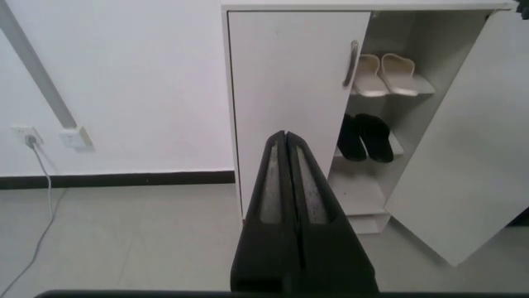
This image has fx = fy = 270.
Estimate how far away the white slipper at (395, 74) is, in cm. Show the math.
True size: about 7.4 cm
Edge pixels: (380, 74), (412, 74)
Size in pixels = 412 - 380 = 32 px
Depth = focal length * true size / size in pixels = 270 * 7.4 / 32 = 62.4 cm
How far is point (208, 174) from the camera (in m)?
1.008
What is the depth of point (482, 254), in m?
0.878
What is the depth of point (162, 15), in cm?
65.0
